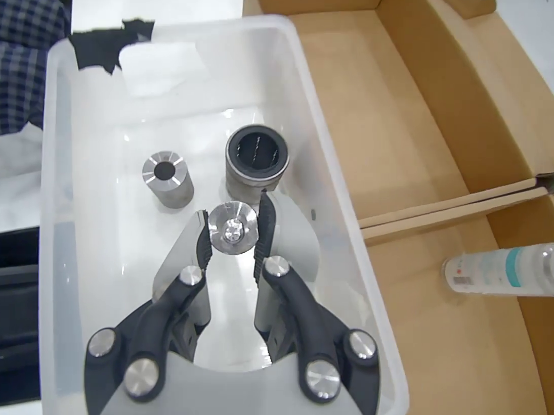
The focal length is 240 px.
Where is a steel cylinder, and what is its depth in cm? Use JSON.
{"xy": [168, 182], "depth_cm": 20.2}
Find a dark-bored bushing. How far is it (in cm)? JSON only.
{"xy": [255, 157], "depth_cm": 21.6}
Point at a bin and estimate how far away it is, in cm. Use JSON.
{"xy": [49, 238], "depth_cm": 14.1}
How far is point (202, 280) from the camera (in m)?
0.086
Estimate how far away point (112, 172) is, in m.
0.254
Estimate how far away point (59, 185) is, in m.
0.157
